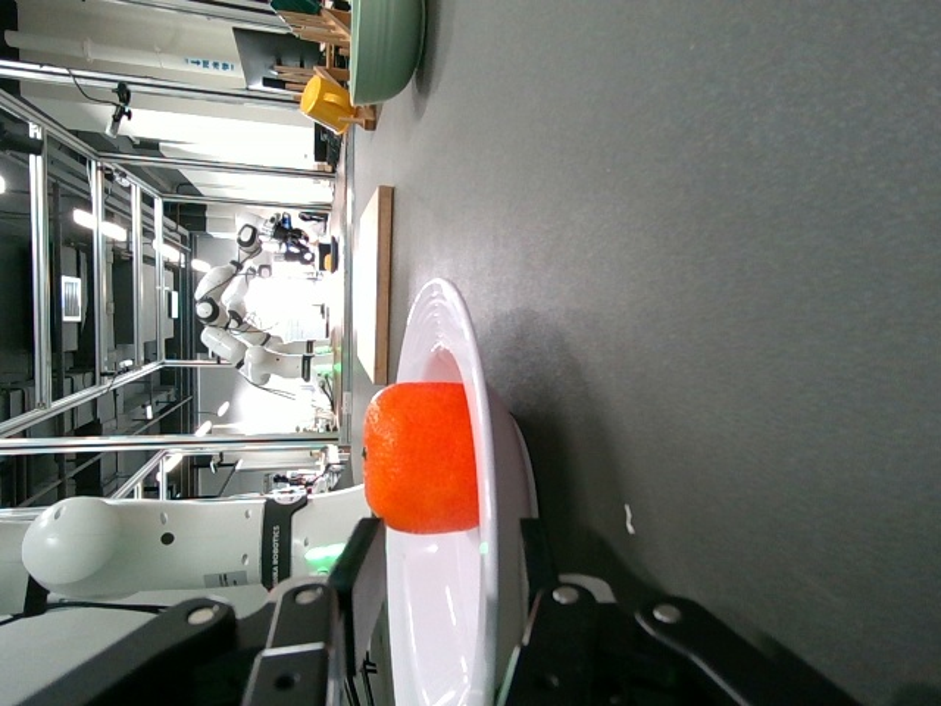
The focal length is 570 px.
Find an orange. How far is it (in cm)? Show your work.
Location: (419, 466)
Opposite edges: (413, 383), (424, 533)
Size in pixels = sqrt((424 - 413)**2 + (533 - 383)**2) = 150 px
Physical size ~ 5.9 cm
Depth = focal length * physical size / size in pixels = 570 * 5.9 / 150 = 22.4 cm
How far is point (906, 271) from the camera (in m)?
0.08
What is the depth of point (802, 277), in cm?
10.1
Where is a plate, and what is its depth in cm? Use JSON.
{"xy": [456, 581], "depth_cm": 28.8}
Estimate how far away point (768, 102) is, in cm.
10.9
